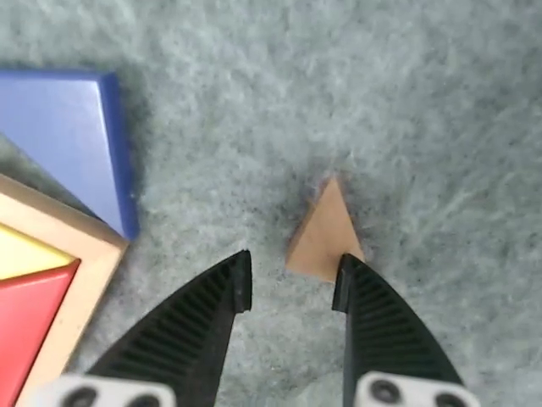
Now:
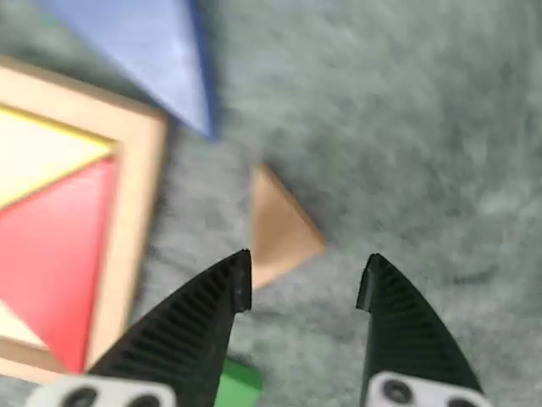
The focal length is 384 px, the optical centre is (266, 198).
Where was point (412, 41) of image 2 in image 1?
[305, 167]
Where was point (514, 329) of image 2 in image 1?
out of view
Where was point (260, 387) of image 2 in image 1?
out of view
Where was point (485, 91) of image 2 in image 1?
[369, 213]
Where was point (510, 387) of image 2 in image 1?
out of view
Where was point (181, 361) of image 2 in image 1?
on the gripper
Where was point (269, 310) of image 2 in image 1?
hidden
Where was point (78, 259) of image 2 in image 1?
out of view
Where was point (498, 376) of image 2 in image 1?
out of view
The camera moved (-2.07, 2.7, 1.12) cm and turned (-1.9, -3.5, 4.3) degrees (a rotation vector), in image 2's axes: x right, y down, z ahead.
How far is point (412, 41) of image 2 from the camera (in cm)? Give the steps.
In image 1: (305, 167)
Lens distortion: small
Corrected for the turn = (305, 167) rotated by (1.9, 3.5, -4.3) degrees = (326, 150)
Disparity in y = 150 - 41 = 109 px
Pixels from centre = 150 - 198 = -48 px
Depth = (focal length · move down - pixels from centre · move ahead) / disparity = (384 · 2.7 - (-48) · 1.12) / 109 = (1036.8 - (-53.76)) / 109 = 1090.56 / 109 = 10.0 cm
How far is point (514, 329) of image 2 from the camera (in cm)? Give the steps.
In image 1: out of view, so can't triangulate
Depth by eye ≈ 14.1 cm
